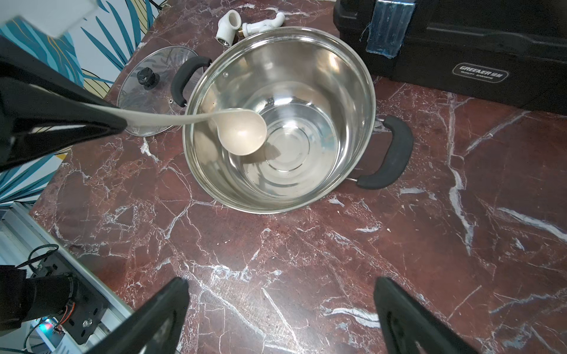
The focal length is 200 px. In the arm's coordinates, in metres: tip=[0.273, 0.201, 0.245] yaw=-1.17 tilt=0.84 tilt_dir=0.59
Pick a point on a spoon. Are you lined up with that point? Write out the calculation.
Spoon: at (241, 126)
Spot straight below the gripper: (310, 264)
Error right in the picture ≈ -0.103 m
Error up in the picture ≈ 0.205 m
Picture right, in the arm's axes = (cos(yaw), sin(yaw)) = (cos(-1.17), sin(-1.17)) = (0.390, -0.921)
Picture up, in the arm's axes = (-sin(yaw), cos(yaw)) = (0.921, 0.390)
Move = error right × picture right + error up × picture up = -0.103 × (0.390, -0.921) + 0.205 × (0.921, 0.390) = (0.149, 0.175) m
Target = tip + move = (0.273, 0.201) + (0.149, 0.175) = (0.422, 0.376) m
Length of the move = √(0.149² + 0.175²) = 0.230 m
Lined up (within 0.02 m)? 0.230 ≥ 0.02, so no
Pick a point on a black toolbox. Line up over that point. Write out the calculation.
Black toolbox: at (487, 49)
Spot straight below the gripper: (310, 264)
Error right in the picture ≈ 0.233 m
Error up in the picture ≈ 0.232 m
Picture right, in the arm's axes = (cos(yaw), sin(yaw)) = (cos(-1.17), sin(-1.17)) = (0.390, -0.921)
Picture up, in the arm's axes = (-sin(yaw), cos(yaw)) = (0.921, 0.390)
Move = error right × picture right + error up × picture up = 0.233 × (0.390, -0.921) + 0.232 × (0.921, 0.390) = (0.305, -0.124) m
Target = tip + move = (0.273, 0.201) + (0.305, -0.124) = (0.578, 0.077) m
Length of the move = √(0.305² + (-0.124)²) = 0.329 m
Lined up before the move (within 0.02 m)? 0.329 ≥ 0.02, so no
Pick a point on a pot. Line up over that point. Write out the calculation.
Pot: at (292, 74)
Spot straight below the gripper: (310, 264)
Error right in the picture ≈ -0.011 m
Error up in the picture ≈ 0.277 m
Picture right, in the arm's axes = (cos(yaw), sin(yaw)) = (cos(-1.17), sin(-1.17)) = (0.390, -0.921)
Picture up, in the arm's axes = (-sin(yaw), cos(yaw)) = (0.921, 0.390)
Move = error right × picture right + error up × picture up = -0.011 × (0.390, -0.921) + 0.277 × (0.921, 0.390) = (0.251, 0.118) m
Target = tip + move = (0.273, 0.201) + (0.251, 0.118) = (0.524, 0.319) m
Length of the move = √(0.251² + 0.118²) = 0.277 m
Lined up before the move (within 0.02 m)? 0.277 ≥ 0.02, so no
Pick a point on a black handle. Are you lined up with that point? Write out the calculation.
Black handle: at (398, 154)
Spot straight below the gripper: (310, 264)
Error right in the picture ≈ 0.104 m
Error up in the picture ≈ 0.105 m
Picture right, in the arm's axes = (cos(yaw), sin(yaw)) = (cos(-1.17), sin(-1.17)) = (0.390, -0.921)
Picture up, in the arm's axes = (-sin(yaw), cos(yaw)) = (0.921, 0.390)
Move = error right × picture right + error up × picture up = 0.104 × (0.390, -0.921) + 0.105 × (0.921, 0.390) = (0.137, -0.055) m
Target = tip + move = (0.273, 0.201) + (0.137, -0.055) = (0.410, 0.146) m
Length of the move = √(0.137² + (-0.055)²) = 0.148 m
Lined up (within 0.02 m)? 0.148 ≥ 0.02, so no
